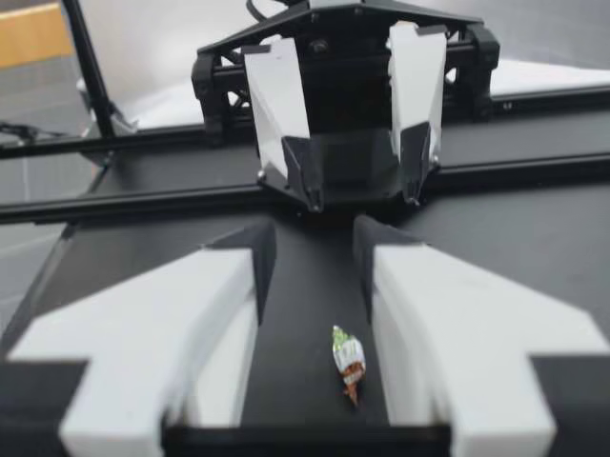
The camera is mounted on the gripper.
Of the two, the spot at <95, 49> and the candy at <350, 362>, which one is farther back? the spot at <95, 49>
Of the two, the spot at <538, 196> and the spot at <500, 103>, which one is farther back? the spot at <500, 103>
Of the two, the spot at <565, 68> and the spot at <481, 203>, which one is farther back? the spot at <565, 68>
Of the two, the spot at <42, 115> and the spot at <167, 239>, which one is farther back? the spot at <42, 115>
how far apart the candy at <350, 362> and the spot at <481, 203> approx. 0.275 m
Give the 3D distance separating the spot at <565, 68> and the spot at <42, 115>. approx. 2.860 m
